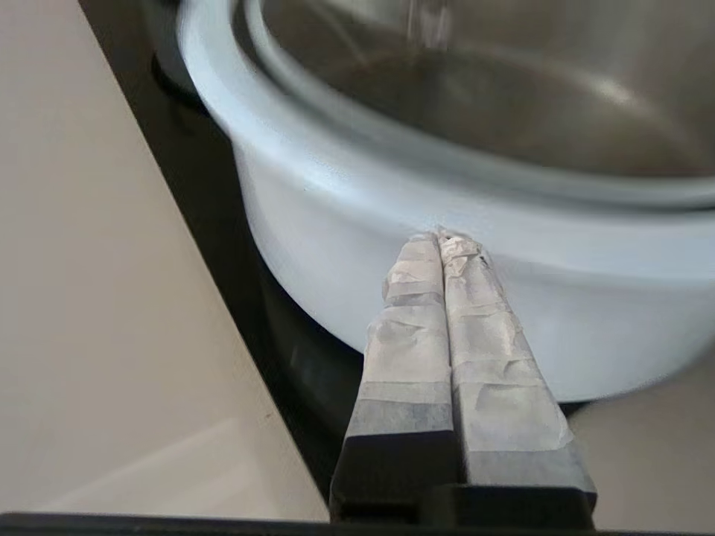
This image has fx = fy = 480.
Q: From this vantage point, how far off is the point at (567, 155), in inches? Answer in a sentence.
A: The depth of the point at (567, 155) is 13.0 inches.
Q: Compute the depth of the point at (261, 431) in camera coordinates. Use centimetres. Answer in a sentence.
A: In this image, the depth of the point at (261, 431) is roughly 21.7 centimetres.
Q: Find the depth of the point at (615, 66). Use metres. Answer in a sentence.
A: The camera is separated from the point at (615, 66) by 0.343 metres.
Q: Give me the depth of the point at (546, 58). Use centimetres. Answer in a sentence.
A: Relative to the camera, the point at (546, 58) sits at a depth of 36.3 centimetres.
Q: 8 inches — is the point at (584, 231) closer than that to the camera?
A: yes
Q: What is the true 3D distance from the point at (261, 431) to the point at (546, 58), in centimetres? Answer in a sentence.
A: The point at (261, 431) and the point at (546, 58) are 34.0 centimetres apart.
